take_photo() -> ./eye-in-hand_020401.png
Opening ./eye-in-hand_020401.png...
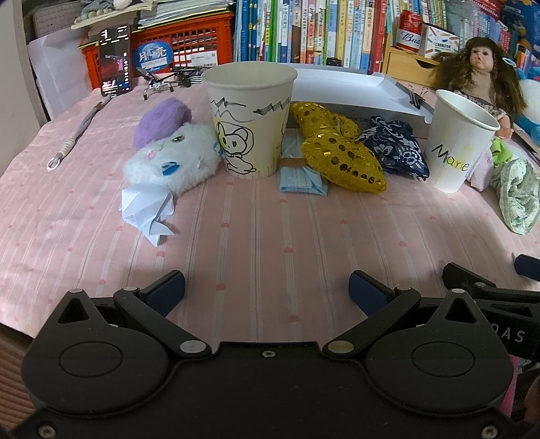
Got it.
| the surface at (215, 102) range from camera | 172 mm |
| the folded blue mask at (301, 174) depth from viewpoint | 210 mm |
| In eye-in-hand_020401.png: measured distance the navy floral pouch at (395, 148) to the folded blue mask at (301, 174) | 95 mm |
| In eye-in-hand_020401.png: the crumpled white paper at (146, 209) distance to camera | 164 mm |
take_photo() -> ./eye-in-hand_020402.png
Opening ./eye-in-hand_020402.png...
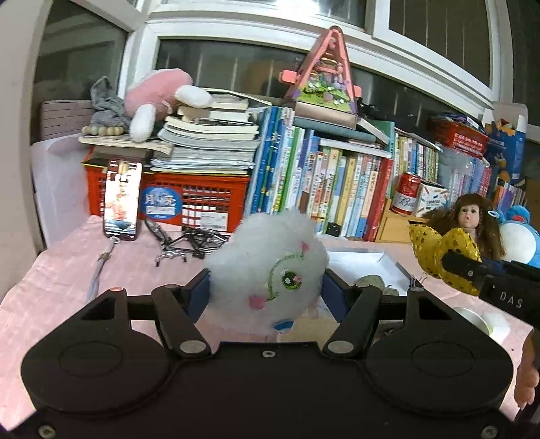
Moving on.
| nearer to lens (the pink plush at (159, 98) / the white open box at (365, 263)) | the pink plush |
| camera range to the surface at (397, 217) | 636 mm |
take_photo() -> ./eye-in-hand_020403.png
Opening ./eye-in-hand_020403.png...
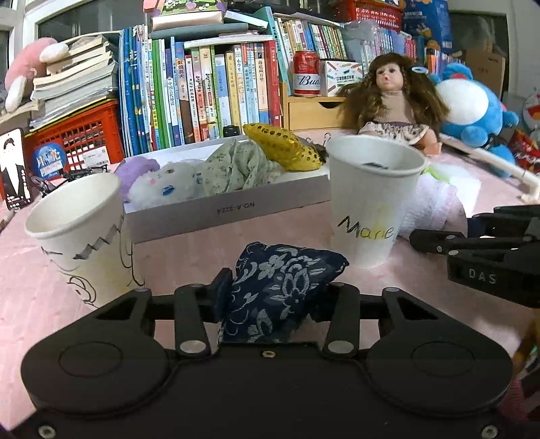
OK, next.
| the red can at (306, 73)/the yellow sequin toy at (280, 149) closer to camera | the yellow sequin toy |
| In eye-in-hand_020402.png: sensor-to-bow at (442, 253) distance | 202 mm |
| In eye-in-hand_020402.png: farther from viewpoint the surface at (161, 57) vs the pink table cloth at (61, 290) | the surface at (161, 57) |
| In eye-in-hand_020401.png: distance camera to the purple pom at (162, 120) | 197 mm |
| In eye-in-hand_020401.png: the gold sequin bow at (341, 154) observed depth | 177 mm |
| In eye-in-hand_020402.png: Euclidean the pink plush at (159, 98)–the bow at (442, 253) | 537 mm |
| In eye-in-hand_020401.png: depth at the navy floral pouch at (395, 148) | 211 mm |
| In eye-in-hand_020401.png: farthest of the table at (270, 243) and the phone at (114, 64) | the phone |
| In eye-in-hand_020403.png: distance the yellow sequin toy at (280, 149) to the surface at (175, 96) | 328 mm |
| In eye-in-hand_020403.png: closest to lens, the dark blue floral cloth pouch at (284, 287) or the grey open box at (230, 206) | the dark blue floral cloth pouch |
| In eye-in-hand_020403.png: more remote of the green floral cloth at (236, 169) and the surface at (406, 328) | the green floral cloth at (236, 169) |
